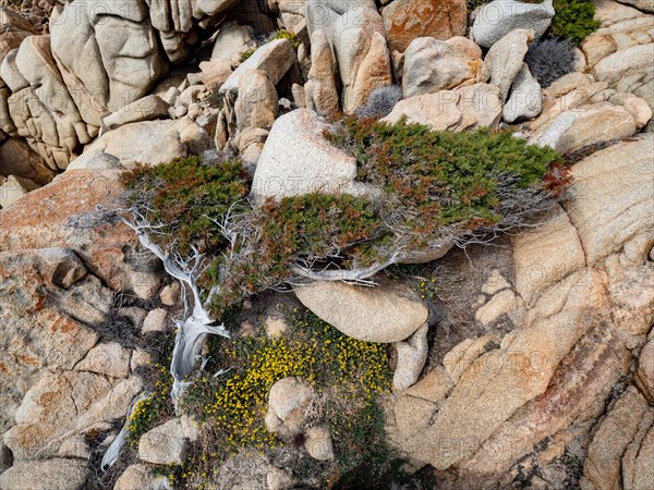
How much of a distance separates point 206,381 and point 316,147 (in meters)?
5.48

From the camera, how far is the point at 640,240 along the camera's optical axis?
6.95 m

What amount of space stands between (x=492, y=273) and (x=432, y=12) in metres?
9.02

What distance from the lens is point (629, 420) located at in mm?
5984

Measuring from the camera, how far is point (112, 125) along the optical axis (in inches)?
593

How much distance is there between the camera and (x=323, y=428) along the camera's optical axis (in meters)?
7.03

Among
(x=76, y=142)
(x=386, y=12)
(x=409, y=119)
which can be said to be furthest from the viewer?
(x=76, y=142)

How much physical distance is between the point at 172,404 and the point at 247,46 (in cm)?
1499

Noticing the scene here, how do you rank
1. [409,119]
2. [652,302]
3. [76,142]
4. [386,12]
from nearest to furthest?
[652,302]
[409,119]
[386,12]
[76,142]

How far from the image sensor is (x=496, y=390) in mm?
6527

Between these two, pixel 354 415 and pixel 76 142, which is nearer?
pixel 354 415

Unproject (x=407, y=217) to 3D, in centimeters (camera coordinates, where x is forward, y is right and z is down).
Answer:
(709, 160, -56)

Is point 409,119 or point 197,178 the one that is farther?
point 409,119

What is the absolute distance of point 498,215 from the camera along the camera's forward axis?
7125 mm

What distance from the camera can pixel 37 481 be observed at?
657cm

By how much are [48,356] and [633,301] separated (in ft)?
37.4

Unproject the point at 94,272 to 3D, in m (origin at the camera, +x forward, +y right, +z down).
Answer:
(8.06, -5.28, 0.63)

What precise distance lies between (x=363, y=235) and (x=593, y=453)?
17.8 ft

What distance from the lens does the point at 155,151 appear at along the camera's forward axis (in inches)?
425

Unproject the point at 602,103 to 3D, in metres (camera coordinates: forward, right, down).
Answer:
(9.82, 7.61, -3.90)

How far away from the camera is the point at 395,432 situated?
6977mm

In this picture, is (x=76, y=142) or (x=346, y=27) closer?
(x=346, y=27)

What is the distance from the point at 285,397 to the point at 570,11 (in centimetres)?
1507
